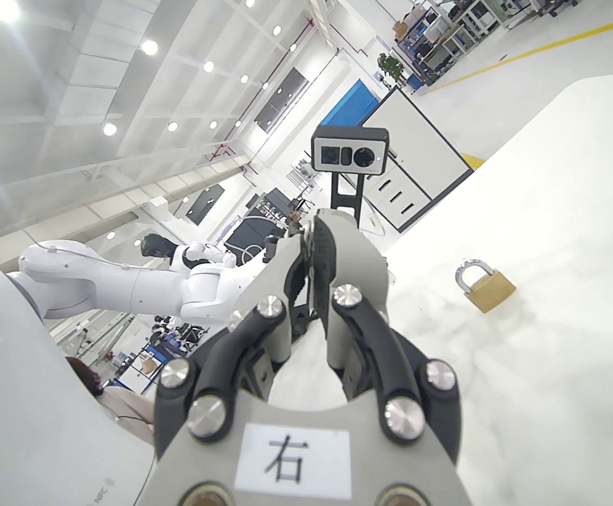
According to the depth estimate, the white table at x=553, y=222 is 296 millimeters from the camera.
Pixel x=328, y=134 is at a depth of 223 millimeters.
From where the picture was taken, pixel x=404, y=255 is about 539 millimeters away.
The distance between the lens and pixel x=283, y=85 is 5668 millimeters.
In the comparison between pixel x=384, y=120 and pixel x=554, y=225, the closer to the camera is pixel x=554, y=225.
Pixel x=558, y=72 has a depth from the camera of 1890 millimeters.
